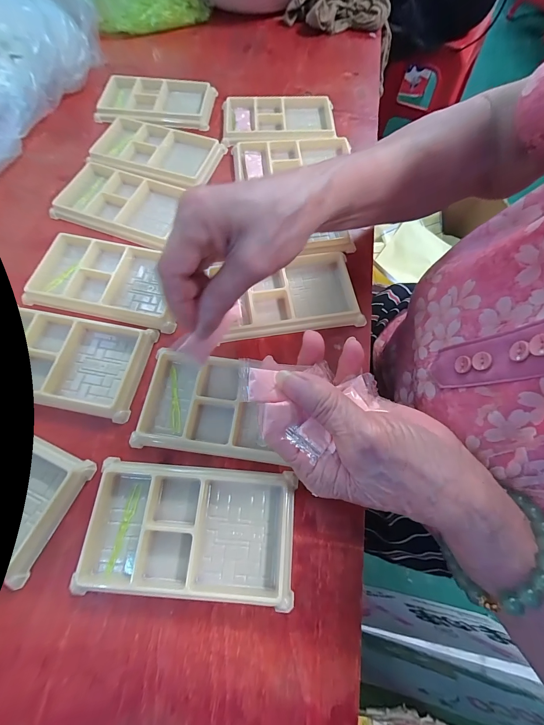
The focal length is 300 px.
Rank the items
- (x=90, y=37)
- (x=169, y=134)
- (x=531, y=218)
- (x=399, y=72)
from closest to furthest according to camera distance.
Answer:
1. (x=531, y=218)
2. (x=169, y=134)
3. (x=90, y=37)
4. (x=399, y=72)

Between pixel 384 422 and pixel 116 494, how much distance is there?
0.19m

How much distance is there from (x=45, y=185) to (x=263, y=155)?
0.794 ft

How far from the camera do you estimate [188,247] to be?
6.73 inches

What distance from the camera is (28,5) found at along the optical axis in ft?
1.03

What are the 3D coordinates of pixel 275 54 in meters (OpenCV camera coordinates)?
(0.005, -0.443, 0.432)

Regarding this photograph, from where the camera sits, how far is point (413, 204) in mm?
264

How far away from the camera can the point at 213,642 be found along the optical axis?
0.598ft

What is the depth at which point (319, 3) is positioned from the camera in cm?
42.7

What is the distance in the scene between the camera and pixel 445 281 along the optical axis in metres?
0.25

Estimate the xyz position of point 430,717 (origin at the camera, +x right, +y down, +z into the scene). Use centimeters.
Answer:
(13.7, 30.7, 26.0)

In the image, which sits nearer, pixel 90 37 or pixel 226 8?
pixel 90 37

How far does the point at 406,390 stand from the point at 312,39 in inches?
21.26

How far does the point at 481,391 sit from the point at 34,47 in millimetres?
523

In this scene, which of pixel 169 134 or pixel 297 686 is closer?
pixel 297 686

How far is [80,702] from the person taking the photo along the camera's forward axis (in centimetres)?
17.0

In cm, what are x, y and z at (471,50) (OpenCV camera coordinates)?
(58.9, -92.2, 88.8)

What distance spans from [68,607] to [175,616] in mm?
67

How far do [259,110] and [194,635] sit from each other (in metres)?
0.53

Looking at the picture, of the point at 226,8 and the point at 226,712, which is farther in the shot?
the point at 226,8

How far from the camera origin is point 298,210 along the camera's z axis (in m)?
0.18

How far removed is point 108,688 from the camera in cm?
17.3

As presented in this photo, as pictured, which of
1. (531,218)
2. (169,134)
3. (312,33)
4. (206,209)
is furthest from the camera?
(312,33)
